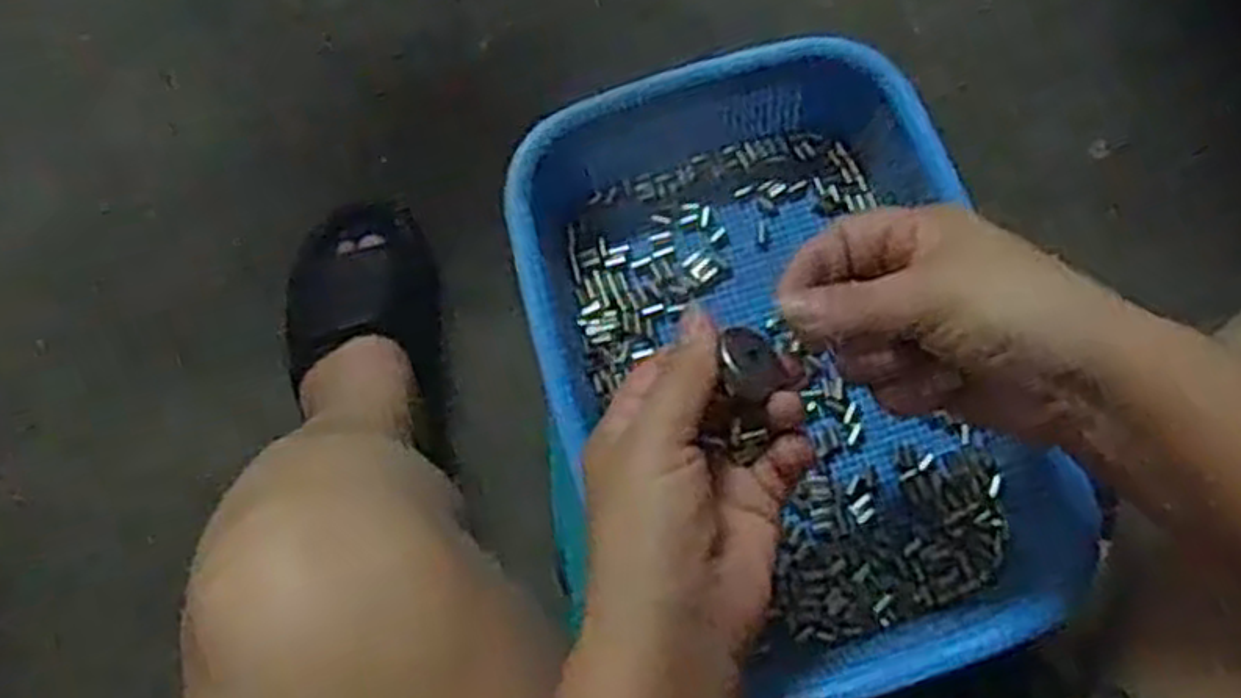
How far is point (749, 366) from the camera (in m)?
0.409
